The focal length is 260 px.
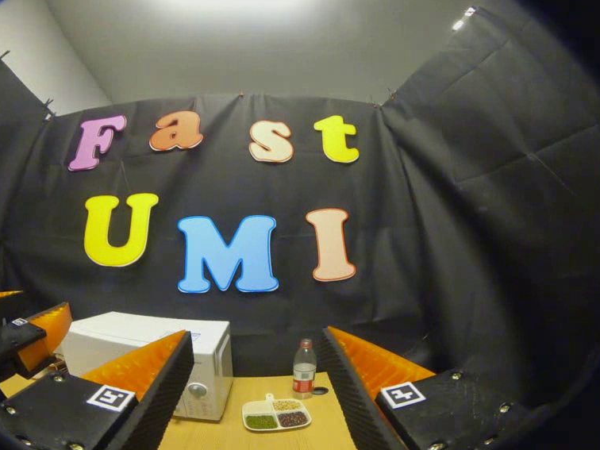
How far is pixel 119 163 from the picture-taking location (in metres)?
0.83

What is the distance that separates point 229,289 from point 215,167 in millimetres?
523

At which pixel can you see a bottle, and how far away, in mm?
[303, 368], 574 mm

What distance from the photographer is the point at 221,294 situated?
81.0 cm

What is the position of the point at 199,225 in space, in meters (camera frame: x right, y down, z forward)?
(-0.354, 0.003, 0.852)

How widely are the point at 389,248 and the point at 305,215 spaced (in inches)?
13.99

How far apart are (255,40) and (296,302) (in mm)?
2274

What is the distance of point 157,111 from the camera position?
93.3 cm

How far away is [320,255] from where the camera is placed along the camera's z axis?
2.997 feet

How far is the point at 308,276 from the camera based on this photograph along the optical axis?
34.85 inches

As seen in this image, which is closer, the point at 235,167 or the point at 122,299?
the point at 122,299

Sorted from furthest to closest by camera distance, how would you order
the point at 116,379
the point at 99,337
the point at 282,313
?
the point at 282,313 > the point at 99,337 > the point at 116,379

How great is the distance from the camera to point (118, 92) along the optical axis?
6.012 feet

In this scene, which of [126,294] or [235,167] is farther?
[235,167]

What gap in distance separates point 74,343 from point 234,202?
2.442ft

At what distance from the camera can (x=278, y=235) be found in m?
0.91

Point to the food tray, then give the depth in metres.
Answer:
[275,414], 0.441 metres

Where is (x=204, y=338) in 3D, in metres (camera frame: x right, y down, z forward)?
(-0.214, 0.307, 0.514)

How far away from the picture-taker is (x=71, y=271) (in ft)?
2.16
